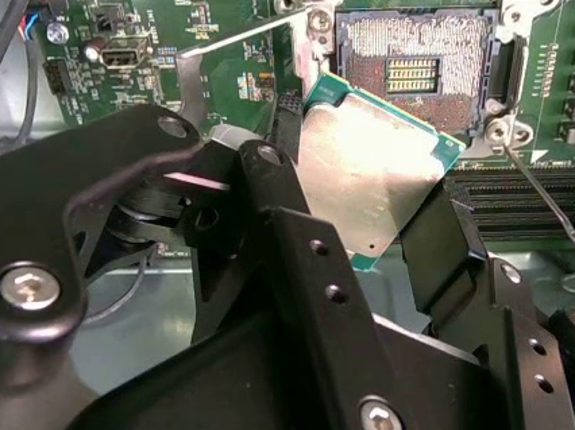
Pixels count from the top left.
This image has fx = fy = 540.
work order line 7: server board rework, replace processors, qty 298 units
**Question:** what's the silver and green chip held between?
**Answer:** the two black gripper fingers

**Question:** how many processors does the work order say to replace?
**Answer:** it says to replace 298 units.

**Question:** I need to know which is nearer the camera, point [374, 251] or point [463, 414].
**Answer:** point [463, 414]

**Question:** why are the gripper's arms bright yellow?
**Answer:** they're not, they're black

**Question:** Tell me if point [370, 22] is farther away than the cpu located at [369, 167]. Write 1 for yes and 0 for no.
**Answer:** 1

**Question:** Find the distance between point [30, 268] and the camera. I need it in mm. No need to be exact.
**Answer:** 69

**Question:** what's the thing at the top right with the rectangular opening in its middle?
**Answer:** it's an empty cpu socket on the motherboard.

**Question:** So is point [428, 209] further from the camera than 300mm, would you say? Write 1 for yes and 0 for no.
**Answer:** 0

